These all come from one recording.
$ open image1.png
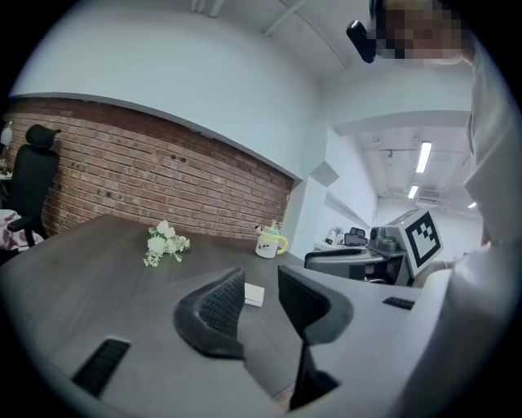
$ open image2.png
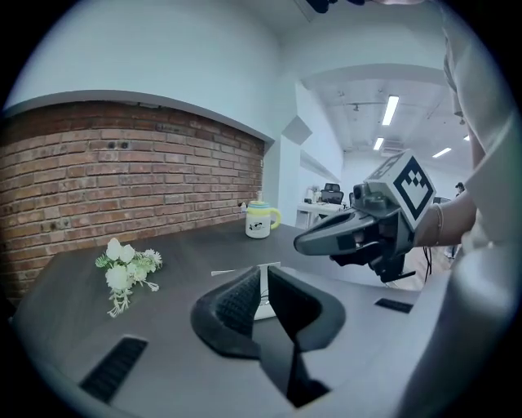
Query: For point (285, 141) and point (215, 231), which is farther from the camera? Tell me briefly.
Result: Point (285, 141) is the farther one.
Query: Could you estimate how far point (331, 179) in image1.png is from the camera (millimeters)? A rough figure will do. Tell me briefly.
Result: Depth: 1287 millimeters.
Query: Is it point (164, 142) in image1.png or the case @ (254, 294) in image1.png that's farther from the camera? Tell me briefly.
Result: Point (164, 142) in image1.png, I'd say.
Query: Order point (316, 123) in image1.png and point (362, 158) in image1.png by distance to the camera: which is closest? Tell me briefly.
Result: Looks like point (316, 123) in image1.png.
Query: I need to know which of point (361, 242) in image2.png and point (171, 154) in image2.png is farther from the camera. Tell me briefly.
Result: Point (171, 154) in image2.png sits farther back.
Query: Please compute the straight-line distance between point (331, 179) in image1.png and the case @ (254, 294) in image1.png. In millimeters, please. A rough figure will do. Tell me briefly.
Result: Roughly 1403 millimeters.
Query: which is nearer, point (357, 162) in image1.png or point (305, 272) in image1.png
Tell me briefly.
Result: Closer: point (305, 272) in image1.png
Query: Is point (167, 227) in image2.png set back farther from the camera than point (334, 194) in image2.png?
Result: No.
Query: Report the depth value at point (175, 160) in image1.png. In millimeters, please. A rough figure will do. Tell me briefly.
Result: I'd estimate 703 millimeters.
